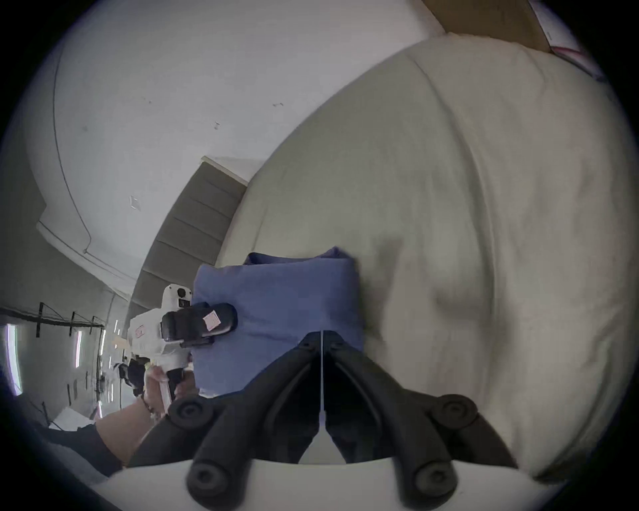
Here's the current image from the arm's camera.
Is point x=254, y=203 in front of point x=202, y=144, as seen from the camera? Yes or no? yes
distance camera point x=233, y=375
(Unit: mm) 168
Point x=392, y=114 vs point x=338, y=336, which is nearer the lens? point x=338, y=336
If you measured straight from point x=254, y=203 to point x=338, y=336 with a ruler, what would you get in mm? 709
